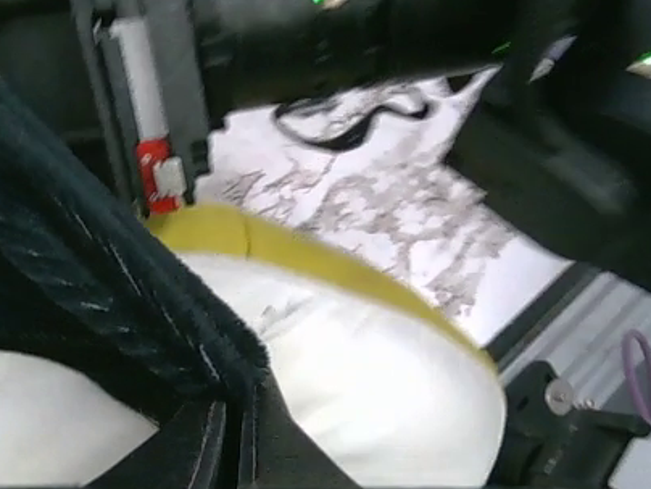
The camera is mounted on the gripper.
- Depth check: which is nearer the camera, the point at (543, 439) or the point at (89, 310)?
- the point at (89, 310)
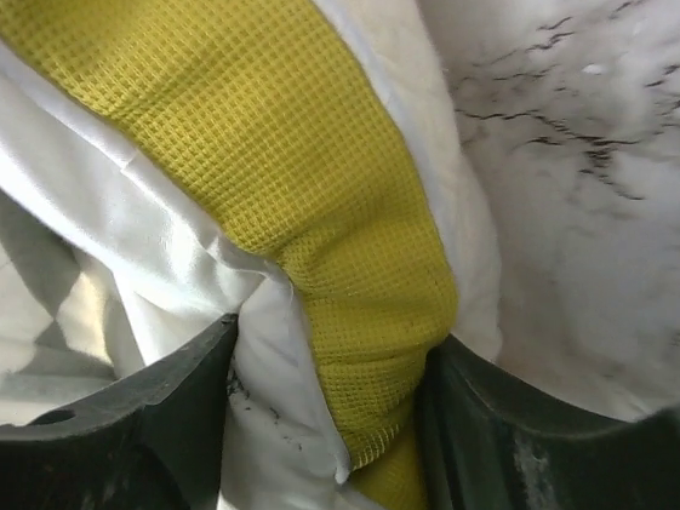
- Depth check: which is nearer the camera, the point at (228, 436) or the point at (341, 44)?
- the point at (341, 44)
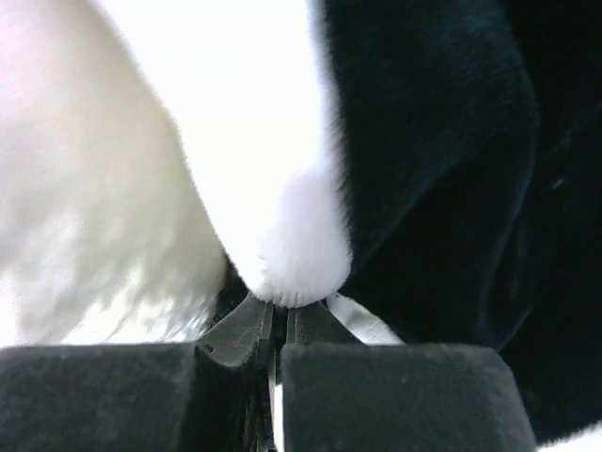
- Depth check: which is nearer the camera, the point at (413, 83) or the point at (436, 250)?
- the point at (413, 83)
